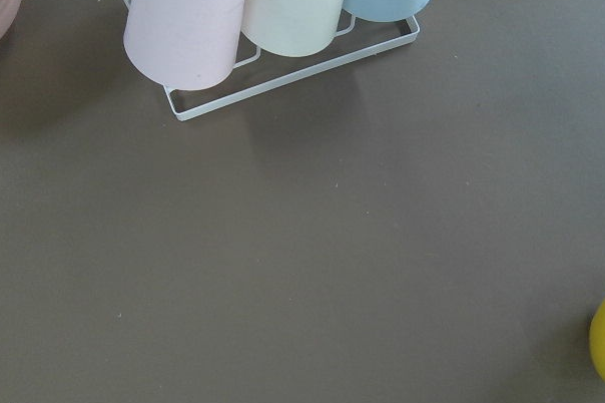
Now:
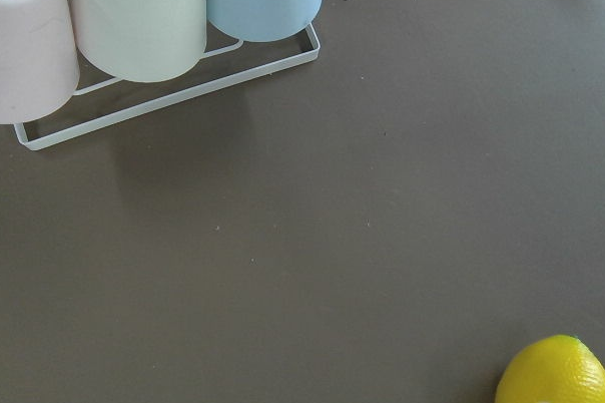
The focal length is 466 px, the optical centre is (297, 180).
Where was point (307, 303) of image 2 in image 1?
[415, 249]
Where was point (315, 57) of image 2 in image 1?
[413, 39]
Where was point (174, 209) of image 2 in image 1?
[299, 169]
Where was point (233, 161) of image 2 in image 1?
[347, 129]
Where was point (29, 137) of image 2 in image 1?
[178, 110]
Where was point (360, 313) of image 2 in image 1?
[462, 258]
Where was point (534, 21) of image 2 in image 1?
out of view
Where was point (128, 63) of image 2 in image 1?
[285, 40]
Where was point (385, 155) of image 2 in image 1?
[479, 123]
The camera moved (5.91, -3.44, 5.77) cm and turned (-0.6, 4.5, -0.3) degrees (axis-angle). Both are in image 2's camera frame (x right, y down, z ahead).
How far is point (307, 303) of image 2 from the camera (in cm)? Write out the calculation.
In image 1: (415, 249)
Lens distortion: small
Corrected for the turn = (415, 249) rotated by (0.6, -4.5, 0.3) degrees = (376, 243)
Disparity in x = 376 - 307 = 69 px
Pixels from centre = 376 - 297 = 79 px
Depth = (focal length · move right - pixels from centre · move ahead) / disparity = (466 · 5.91 - 79 · 5.77) / 69 = (2754.06 - 455.83) / 69 = 2298.23 / 69 = 33.3 cm
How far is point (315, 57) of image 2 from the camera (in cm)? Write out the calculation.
In image 1: (413, 39)
Lens distortion: small
Corrected for the turn = (413, 39) rotated by (0.6, -4.5, 0.3) degrees = (376, 37)
Disparity in x = 376 - 315 = 61 px
Pixels from centre = 376 - 297 = 79 px
Depth = (focal length · move right - pixels from centre · move ahead) / disparity = (466 · 5.91 - 79 · 5.77) / 61 = (2754.06 - 455.83) / 61 = 2298.23 / 61 = 37.7 cm
